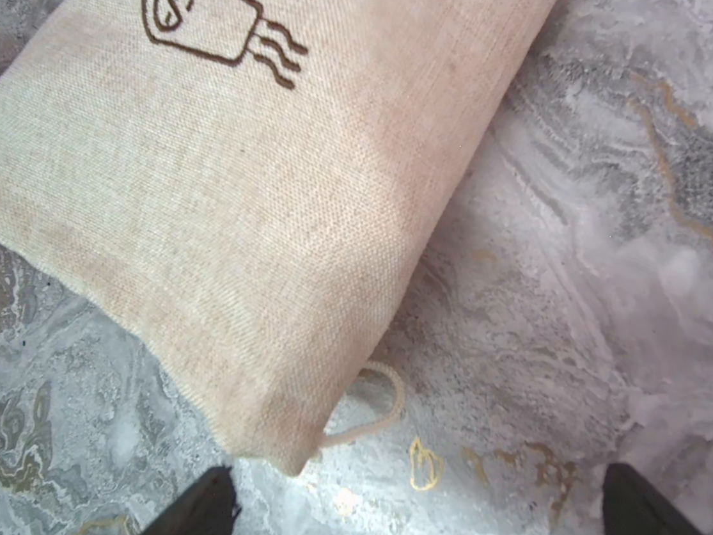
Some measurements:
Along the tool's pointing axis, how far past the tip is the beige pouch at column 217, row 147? ~0.069m
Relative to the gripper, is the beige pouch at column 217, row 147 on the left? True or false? true
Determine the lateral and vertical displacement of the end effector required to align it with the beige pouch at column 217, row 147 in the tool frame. left 0.062m; up 0.054m
